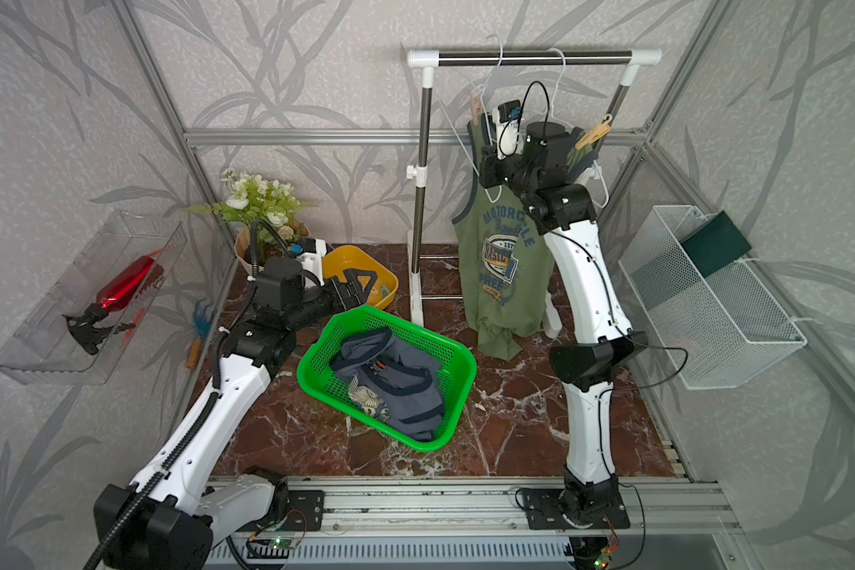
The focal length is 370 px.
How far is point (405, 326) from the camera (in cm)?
93.1
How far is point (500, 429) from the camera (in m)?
0.862
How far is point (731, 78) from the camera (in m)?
0.753
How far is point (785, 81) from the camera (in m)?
0.649
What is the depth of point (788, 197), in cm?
64.7
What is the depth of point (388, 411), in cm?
83.2
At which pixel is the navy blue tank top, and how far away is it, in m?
(399, 384), 0.814 m
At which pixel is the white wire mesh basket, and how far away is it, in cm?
(743, 336), 59.1 cm
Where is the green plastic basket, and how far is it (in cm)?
(456, 362), 88.5 cm
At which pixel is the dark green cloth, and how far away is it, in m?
(711, 250), 0.709 m
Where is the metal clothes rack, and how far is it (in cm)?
(630, 59), 64.4 cm
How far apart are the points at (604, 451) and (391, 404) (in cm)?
41.0
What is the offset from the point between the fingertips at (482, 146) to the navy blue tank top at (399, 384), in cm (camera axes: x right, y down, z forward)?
-17.0, 50.3, 4.7
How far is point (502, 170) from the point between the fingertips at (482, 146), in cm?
12.4
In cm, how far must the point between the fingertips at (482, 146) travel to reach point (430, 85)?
16.5
